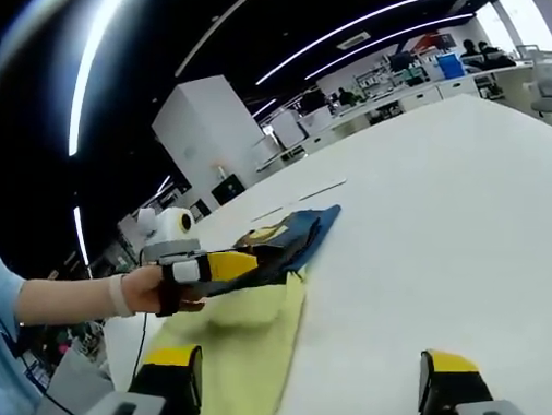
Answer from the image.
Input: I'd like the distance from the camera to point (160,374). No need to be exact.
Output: 7 cm
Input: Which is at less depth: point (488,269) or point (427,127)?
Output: Point (488,269)
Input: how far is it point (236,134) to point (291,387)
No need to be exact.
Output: 329 cm
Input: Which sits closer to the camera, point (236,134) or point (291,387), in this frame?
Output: Point (291,387)
